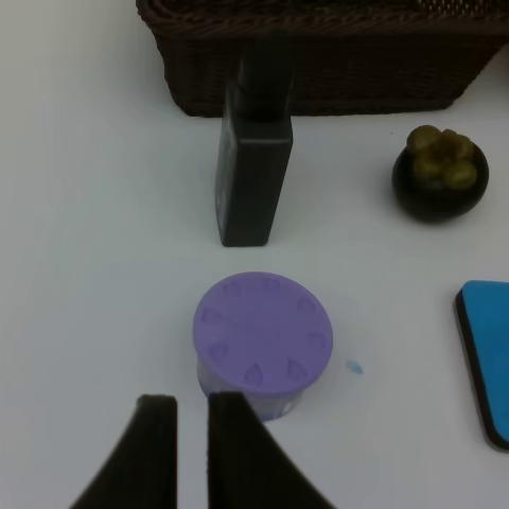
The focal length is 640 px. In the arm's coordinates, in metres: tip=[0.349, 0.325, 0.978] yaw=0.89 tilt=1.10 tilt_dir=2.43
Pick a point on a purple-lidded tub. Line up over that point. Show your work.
Purple-lidded tub: at (261, 336)
Going straight down, the gripper lands: below the picture
Offset right in the picture ≈ 0.057 m
Offset up in the picture ≈ 0.134 m
Picture right, in the arm's axes = (cos(yaw), sin(yaw)) = (cos(0.89), sin(0.89)) = (0.629, 0.777)
Picture up, in the arm's axes = (-sin(yaw), cos(yaw)) = (-0.777, 0.629)
Move = offset right · picture right + offset up · picture up = 0.057 · (0.629, 0.777) + 0.134 · (-0.777, 0.629) = (-0.068, 0.129) m
Goal = tip + move = (0.349, 0.325) + (-0.068, 0.129) = (0.281, 0.454) m
Distance to move = √((-0.068)² + 0.129²) = 0.146 m
Lined up already (within 0.02 m)? 0.146 ≥ 0.02, so no
